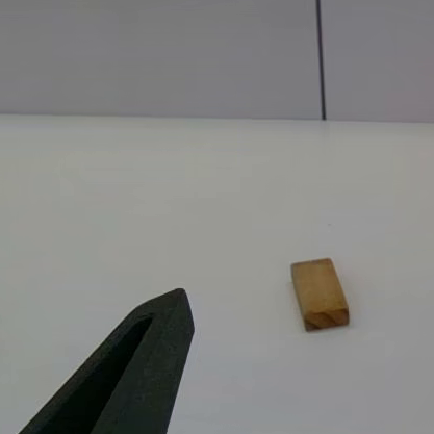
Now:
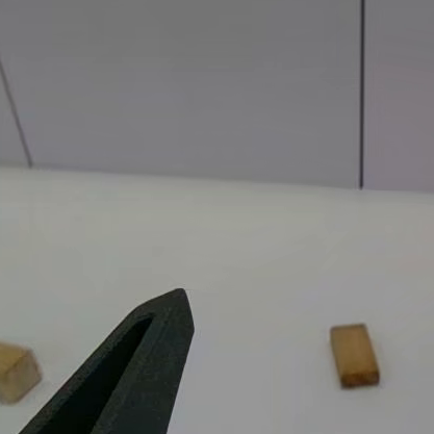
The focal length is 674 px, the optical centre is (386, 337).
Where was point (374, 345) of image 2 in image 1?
[341, 280]
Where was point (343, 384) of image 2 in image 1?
[309, 326]
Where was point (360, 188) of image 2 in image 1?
[321, 120]
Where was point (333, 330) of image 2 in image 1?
[294, 267]
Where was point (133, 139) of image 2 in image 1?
[64, 77]
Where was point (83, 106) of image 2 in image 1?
[3, 39]
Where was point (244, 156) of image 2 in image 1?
[190, 91]
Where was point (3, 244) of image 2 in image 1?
out of view
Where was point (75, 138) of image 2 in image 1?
out of view
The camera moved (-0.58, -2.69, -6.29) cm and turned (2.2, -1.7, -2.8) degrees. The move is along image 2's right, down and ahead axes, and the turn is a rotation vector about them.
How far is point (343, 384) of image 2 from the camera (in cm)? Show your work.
In image 1: (309, 326)
Lens distortion: small
Corrected for the turn = (309, 326) rotated by (-2.2, 1.7, 2.8) degrees = (329, 349)
Disparity in y = 349 − 384 = -35 px
Pixels from centre = 349 − 337 = 12 px
Depth = (focal length × move down − pixels from centre × move ahead) / disparity = (674 × (-2.69) − 12 × (-6.29)) / (-35) = (-1813.06 − (-75.48)) / (-35) = -1737.58 / (-35) = 49.6 cm
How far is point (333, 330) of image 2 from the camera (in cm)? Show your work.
In image 1: (294, 267)
Lens distortion: small
Corrected for the turn = (294, 267) rotated by (-2.2, 1.7, 2.8) degrees = (317, 289)
Disparity in y = 289 − 330 = -41 px
Pixels from centre = 289 − 337 = -48 px
Depth = (focal length × move down − pixels from centre × move ahead) / disparity = (674 × (-2.69) − (-48) × (-6.29)) / (-41) = (-1813.06 − 301.92) / (-41) = -2114.98 / (-41) = 51.6 cm
